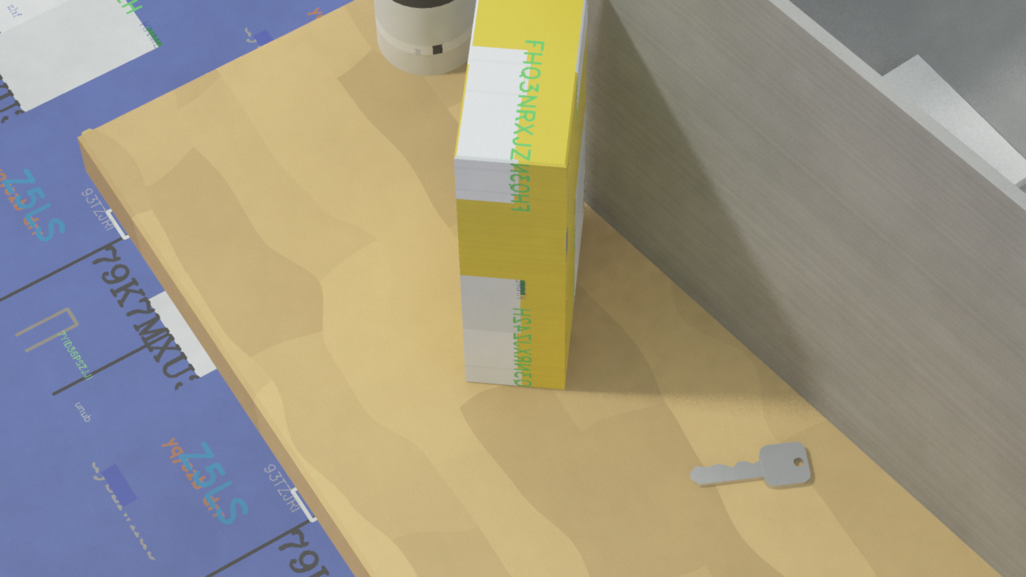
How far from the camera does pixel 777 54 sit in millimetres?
942

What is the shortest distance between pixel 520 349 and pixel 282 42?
0.677 feet

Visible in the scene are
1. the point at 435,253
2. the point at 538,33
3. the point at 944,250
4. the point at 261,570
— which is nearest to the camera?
the point at 944,250

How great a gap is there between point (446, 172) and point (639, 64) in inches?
5.97

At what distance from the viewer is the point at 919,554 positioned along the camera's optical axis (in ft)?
3.46

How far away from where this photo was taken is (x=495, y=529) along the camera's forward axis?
1064 mm

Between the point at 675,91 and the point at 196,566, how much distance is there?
0.86 m

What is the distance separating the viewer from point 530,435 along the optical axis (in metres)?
1.09

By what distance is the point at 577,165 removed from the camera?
3.440 feet

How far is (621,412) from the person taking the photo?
42.95 inches

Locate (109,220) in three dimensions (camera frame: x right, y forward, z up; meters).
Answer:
(-0.289, 1.945, 0.049)

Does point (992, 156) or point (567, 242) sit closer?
point (567, 242)

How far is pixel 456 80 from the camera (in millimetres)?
1180

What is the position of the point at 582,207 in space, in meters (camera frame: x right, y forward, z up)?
(0.029, 1.121, 0.033)

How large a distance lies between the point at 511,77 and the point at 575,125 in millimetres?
35

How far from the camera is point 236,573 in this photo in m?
1.79

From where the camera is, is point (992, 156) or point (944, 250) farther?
point (992, 156)
